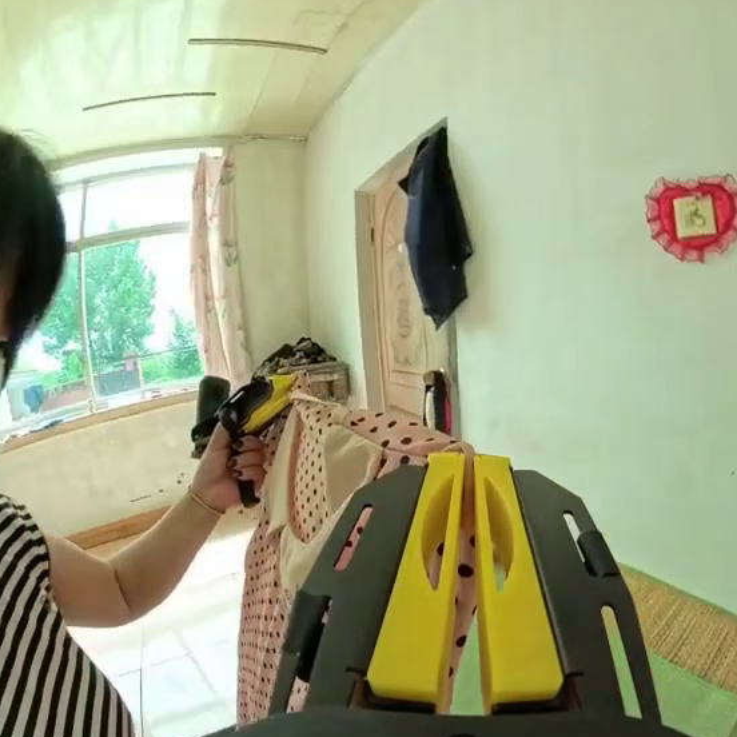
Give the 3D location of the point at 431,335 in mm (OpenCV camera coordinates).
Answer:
(305, -166, 1839)

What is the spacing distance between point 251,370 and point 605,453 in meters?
2.98

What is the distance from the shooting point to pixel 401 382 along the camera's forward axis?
226.3 cm

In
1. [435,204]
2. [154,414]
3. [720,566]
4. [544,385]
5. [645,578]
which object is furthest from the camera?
[154,414]

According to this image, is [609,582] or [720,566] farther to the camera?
[720,566]

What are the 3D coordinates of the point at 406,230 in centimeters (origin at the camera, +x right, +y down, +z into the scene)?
(14.3, -60.9, 162.7)

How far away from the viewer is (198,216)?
3.07 m

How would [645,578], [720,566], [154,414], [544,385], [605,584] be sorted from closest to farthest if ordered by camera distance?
[605,584] < [720,566] < [645,578] < [544,385] < [154,414]

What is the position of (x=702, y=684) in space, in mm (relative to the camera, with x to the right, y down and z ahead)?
(707, 663, 374)

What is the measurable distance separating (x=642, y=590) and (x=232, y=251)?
3587 mm

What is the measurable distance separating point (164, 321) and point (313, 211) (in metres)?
1.60

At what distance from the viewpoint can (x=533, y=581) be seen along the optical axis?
2.45 inches

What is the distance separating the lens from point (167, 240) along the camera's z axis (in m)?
3.34

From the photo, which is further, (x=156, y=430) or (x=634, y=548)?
(x=156, y=430)

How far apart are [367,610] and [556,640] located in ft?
0.12

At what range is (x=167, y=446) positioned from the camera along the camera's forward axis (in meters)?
3.20

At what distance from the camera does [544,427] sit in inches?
47.32

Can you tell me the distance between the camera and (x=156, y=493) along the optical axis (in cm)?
316.0

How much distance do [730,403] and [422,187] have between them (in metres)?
1.40

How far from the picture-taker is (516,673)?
0.04 metres

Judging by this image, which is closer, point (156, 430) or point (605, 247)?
point (605, 247)

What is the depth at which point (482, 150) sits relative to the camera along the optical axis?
4.520 feet

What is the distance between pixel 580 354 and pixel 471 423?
2.151 ft
